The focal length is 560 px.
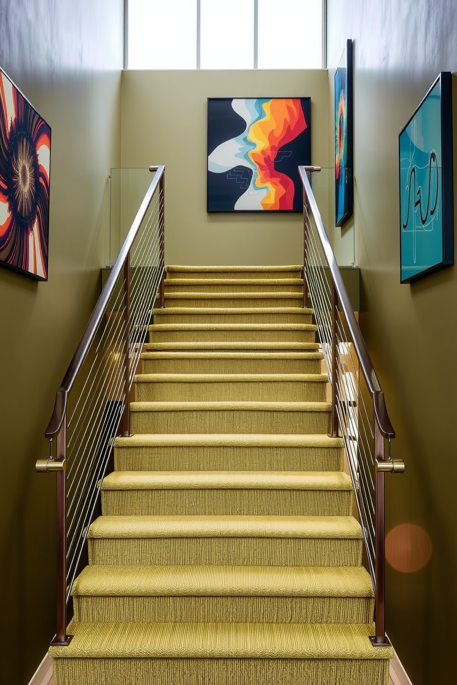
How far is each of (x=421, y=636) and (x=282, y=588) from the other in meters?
0.70

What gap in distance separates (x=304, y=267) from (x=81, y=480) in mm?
2217

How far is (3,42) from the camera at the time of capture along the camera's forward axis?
221cm

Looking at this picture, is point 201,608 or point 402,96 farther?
point 402,96

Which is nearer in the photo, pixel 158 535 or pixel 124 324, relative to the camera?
pixel 158 535

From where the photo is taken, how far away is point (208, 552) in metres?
2.38

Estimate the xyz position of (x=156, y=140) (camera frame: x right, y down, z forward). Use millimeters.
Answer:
(-738, -2086, 5820)

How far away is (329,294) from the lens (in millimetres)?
4004

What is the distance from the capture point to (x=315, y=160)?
19.0 feet

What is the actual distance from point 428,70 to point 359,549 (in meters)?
2.02

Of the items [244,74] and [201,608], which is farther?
[244,74]

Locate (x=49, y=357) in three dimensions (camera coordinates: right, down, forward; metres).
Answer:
(-0.89, 0.08, 2.82)

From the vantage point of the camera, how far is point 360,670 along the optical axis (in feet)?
6.49

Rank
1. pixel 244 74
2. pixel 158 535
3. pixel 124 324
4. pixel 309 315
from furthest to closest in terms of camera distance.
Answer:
1. pixel 244 74
2. pixel 309 315
3. pixel 124 324
4. pixel 158 535

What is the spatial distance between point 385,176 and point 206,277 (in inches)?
74.8

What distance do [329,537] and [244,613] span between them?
18.2 inches

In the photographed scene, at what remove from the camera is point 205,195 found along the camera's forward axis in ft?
19.1

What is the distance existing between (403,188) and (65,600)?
7.42 feet

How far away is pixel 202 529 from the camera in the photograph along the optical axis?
2.38m

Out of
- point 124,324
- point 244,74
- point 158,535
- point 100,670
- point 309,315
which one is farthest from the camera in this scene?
point 244,74

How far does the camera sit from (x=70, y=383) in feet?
7.04

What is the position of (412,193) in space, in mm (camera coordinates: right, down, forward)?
(817, -664, 2516)

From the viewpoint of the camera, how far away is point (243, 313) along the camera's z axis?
403 cm
